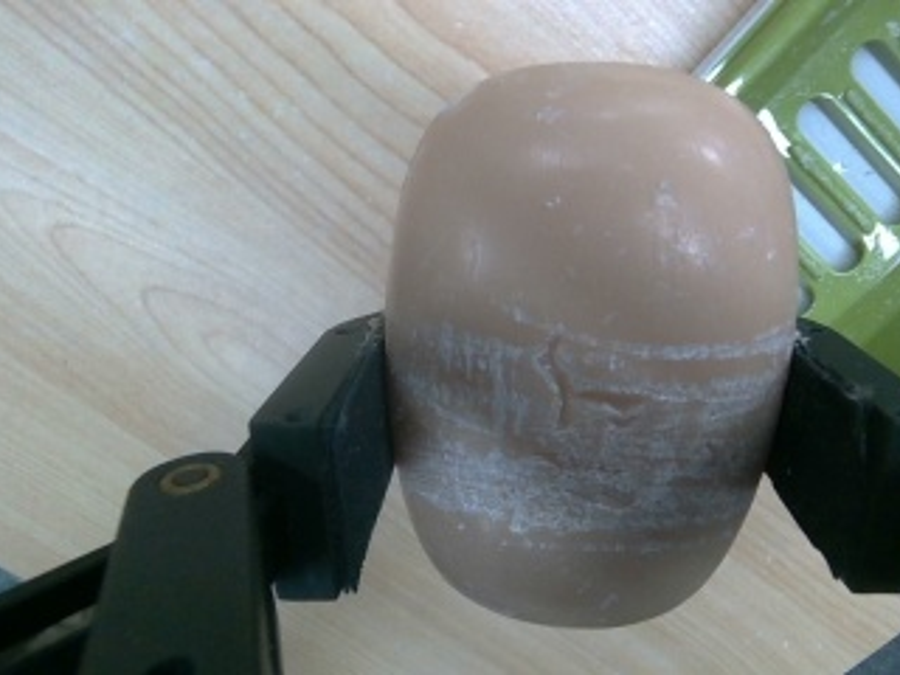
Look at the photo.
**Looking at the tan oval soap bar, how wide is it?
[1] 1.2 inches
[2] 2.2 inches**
2

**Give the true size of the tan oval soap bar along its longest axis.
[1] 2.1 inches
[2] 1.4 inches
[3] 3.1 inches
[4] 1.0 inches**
3

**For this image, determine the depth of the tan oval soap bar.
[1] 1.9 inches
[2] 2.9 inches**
2

